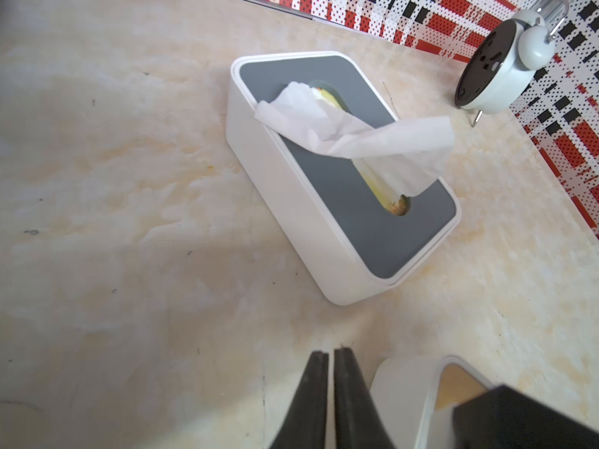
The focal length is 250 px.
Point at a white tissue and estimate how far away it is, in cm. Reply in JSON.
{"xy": [404, 150], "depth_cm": 13.4}
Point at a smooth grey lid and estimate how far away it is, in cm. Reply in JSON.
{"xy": [386, 237], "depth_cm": 16.5}
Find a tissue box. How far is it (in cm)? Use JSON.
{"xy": [361, 248], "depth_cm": 15.3}
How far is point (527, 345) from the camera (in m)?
0.266
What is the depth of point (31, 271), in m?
0.132
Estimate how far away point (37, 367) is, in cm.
11.9
